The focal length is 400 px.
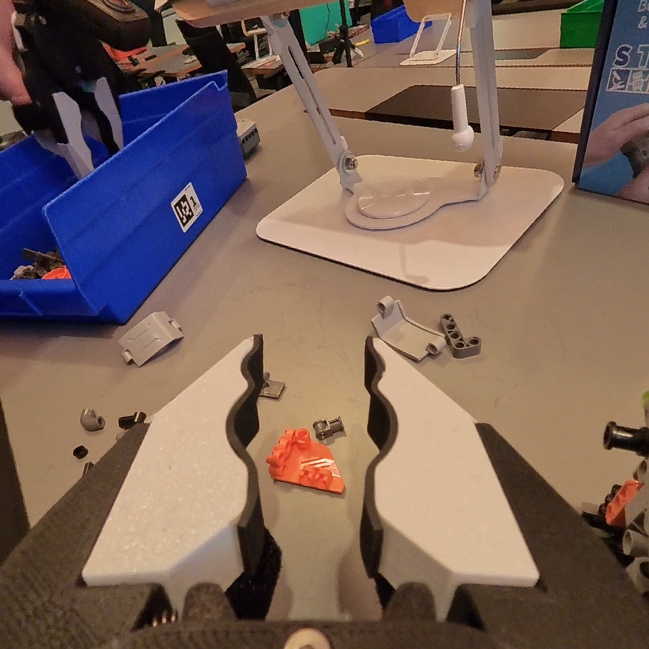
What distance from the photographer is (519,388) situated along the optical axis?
205 millimetres

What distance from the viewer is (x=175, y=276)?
37.2 centimetres

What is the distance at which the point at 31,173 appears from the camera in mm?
456

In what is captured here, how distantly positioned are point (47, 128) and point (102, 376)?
0.289m

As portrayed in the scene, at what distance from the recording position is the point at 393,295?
0.283 metres

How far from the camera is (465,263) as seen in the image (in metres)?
0.286

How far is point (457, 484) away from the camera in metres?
0.075

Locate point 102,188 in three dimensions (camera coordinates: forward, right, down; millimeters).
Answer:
(303, -161, -94)

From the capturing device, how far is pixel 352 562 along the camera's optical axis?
15.7 centimetres

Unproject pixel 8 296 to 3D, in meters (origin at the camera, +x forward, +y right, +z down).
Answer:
(0.321, -0.254, -0.018)

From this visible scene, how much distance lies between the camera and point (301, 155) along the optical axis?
525mm

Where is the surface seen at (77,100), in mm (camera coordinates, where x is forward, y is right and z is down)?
(444, -256, -224)

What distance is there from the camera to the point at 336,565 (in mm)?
157
